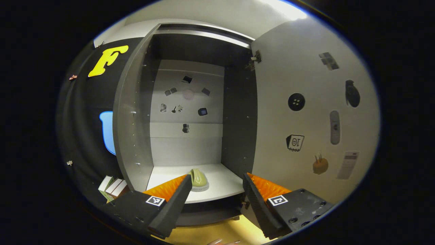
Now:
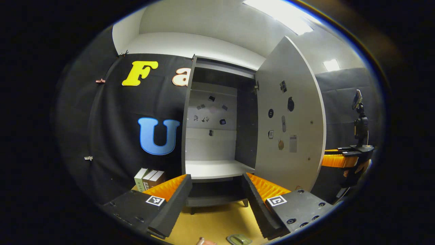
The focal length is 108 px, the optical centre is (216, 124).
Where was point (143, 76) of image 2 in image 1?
[109, 63]
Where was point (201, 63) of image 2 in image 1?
[168, 27]
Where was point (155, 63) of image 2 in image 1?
[125, 47]
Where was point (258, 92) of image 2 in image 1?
[259, 66]
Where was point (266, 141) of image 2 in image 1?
[274, 149]
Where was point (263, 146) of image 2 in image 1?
[267, 158]
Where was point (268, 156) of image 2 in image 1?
[276, 175]
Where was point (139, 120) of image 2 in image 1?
[100, 115]
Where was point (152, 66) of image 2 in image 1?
[120, 51]
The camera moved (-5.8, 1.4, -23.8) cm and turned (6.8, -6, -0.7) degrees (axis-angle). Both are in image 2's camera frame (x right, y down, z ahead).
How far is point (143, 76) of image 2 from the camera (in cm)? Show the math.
Match in image 1: (109, 63)
Lens distortion: too large to triangulate
Estimated depth ≈ 67.7 cm
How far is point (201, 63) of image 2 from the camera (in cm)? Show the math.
Match in image 1: (168, 27)
Lens distortion: too large to triangulate
Estimated depth ≈ 49.1 cm
